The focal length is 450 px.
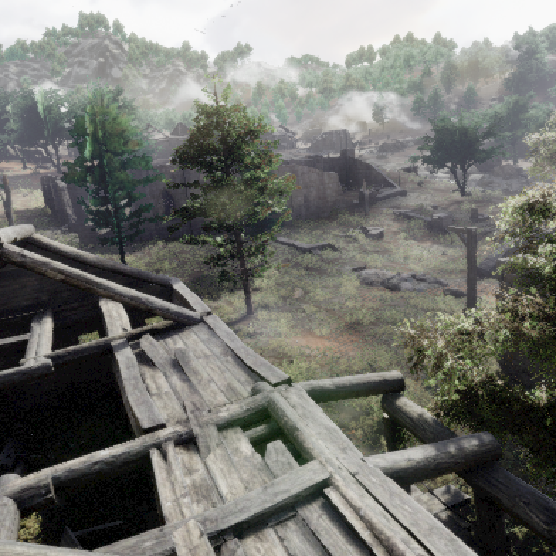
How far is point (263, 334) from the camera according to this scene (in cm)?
2113

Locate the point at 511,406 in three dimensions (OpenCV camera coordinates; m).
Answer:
(4.29, 2.36, 8.95)

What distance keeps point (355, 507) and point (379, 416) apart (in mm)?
9330

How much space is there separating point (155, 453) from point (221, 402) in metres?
1.70

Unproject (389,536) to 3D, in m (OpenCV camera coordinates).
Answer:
(1.24, 2.92, 5.42)

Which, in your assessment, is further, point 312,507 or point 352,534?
point 312,507

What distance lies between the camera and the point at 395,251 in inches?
1465

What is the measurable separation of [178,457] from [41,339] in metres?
7.10

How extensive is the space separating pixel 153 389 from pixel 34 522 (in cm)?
609

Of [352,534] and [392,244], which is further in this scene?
[392,244]

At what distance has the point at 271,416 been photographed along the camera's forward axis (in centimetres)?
802

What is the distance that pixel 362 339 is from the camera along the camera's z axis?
2084 centimetres

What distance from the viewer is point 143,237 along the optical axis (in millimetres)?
37264

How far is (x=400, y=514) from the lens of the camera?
5.72 metres

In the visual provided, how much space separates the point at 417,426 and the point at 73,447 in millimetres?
11218

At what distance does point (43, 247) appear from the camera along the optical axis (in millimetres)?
14372

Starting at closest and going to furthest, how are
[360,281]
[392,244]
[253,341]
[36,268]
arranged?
[36,268], [253,341], [360,281], [392,244]

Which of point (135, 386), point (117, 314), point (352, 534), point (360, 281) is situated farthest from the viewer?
point (360, 281)

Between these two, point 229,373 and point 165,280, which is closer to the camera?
point 229,373

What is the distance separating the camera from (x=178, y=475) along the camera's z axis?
6.62 meters

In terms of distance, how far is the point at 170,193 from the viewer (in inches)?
1510

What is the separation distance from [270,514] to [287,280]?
22.2 meters

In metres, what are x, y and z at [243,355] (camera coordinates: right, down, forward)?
(-0.79, 1.69, 10.06)
